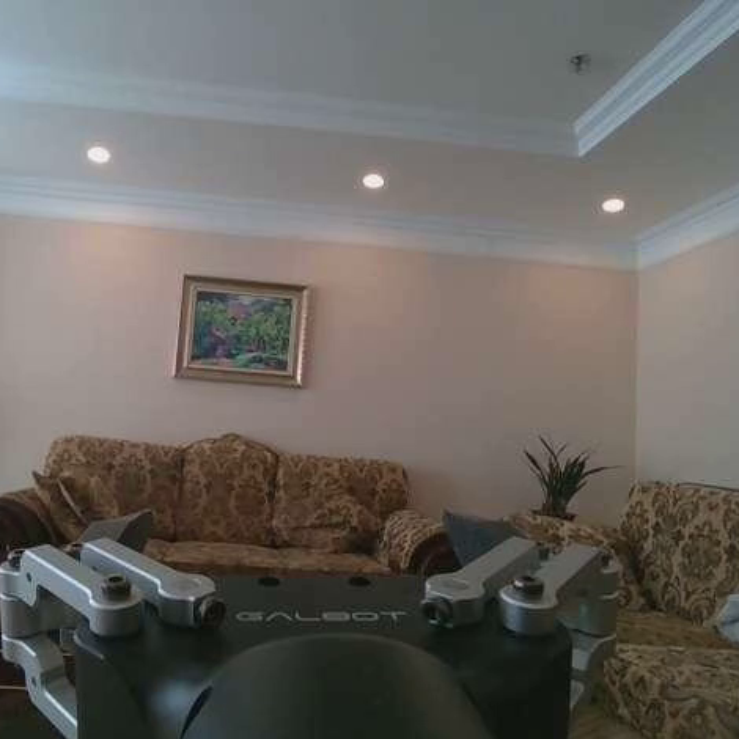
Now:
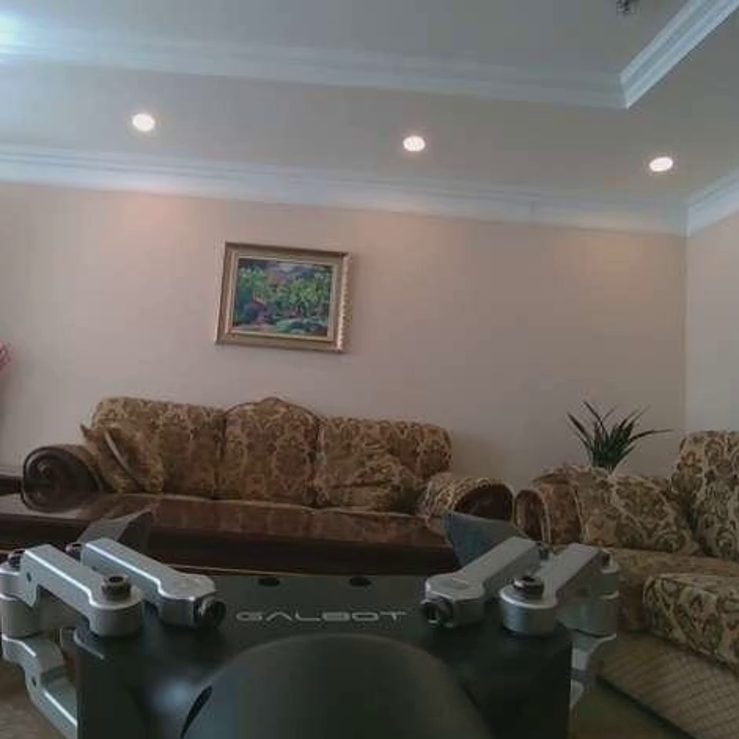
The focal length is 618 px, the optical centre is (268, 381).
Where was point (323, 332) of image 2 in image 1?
[282, 366]
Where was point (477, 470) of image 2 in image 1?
[434, 513]
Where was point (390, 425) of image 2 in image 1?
[349, 463]
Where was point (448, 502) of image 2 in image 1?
[405, 548]
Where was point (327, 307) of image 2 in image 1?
[287, 341]
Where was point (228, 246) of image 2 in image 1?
[187, 278]
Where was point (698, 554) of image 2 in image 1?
[644, 609]
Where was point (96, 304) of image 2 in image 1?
[51, 337]
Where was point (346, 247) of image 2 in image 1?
[306, 280]
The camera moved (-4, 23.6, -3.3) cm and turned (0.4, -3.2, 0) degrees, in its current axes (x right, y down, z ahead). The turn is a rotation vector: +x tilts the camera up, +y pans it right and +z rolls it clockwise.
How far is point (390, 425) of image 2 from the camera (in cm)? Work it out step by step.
Match in image 1: (349, 463)
Lens distortion: small
Corrected for the turn = (349, 463) rotated by (-0.4, 3.2, 0) degrees = (384, 468)
Shift in y = 468 - 425 = 43 px
Pixels from centre = 468 - 381 = 87 px
Depth = (focal length * move down - pixels from centre * move ahead) / shift = (618 * 23.6 - 87 * (-3.3)) / 43 = (14584.8 - (-287.1)) / 43 = 14871.9 / 43 = 345.9 cm
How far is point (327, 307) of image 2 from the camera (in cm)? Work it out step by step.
Match in image 1: (287, 341)
Lens distortion: small
Corrected for the turn = (287, 341) rotated by (-0.4, 3.2, 0) degrees = (322, 345)
Shift in y = 345 - 307 = 38 px
Pixels from centre = 345 - 381 = -36 px
Depth = (focal length * move down - pixels from centre * move ahead) / shift = (618 * 23.6 - (-36) * (-3.3)) / 38 = (14584.8 - 118.8) / 38 = 14466 / 38 = 380.7 cm
